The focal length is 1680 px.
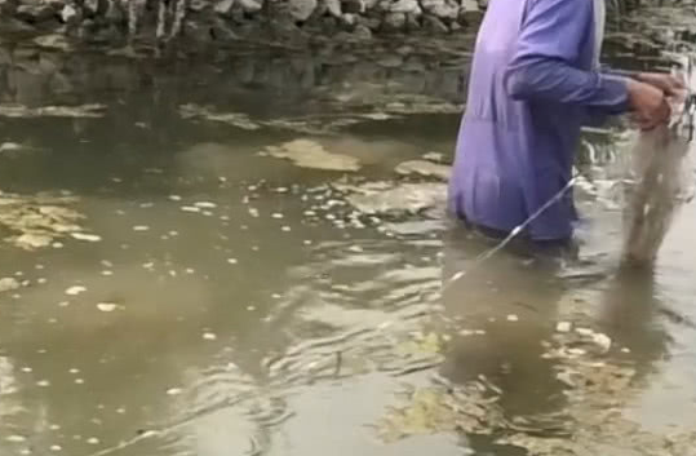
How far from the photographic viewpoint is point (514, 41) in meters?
5.61

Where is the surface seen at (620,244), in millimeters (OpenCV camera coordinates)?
(1061, 66, 6520)

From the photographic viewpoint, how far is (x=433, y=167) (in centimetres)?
763

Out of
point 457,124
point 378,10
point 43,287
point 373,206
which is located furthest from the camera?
point 378,10

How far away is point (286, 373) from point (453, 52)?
4.65 meters

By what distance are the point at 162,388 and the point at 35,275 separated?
1.01 metres

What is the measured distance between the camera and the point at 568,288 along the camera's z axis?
240 inches

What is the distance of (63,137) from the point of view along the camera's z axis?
7618mm

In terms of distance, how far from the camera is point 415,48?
381 inches

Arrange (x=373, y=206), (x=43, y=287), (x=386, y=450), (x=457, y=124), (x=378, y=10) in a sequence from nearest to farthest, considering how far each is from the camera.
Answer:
(x=386, y=450) < (x=43, y=287) < (x=373, y=206) < (x=457, y=124) < (x=378, y=10)

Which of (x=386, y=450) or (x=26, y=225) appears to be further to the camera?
(x=26, y=225)

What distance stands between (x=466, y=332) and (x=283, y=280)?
2.50 feet

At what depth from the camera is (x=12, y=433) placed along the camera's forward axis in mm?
4788

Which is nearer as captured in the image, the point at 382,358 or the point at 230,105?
the point at 382,358

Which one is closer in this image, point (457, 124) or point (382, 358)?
point (382, 358)

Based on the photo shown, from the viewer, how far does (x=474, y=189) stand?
6.08 meters

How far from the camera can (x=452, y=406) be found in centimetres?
518

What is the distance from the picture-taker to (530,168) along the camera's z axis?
5900mm

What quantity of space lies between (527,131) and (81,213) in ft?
6.16

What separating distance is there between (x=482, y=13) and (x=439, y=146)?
2511mm

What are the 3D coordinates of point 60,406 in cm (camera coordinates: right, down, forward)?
(-84, 52, 498)

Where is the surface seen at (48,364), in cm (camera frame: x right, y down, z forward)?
(-92, 42, 525)

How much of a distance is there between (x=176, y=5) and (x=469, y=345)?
4.29m
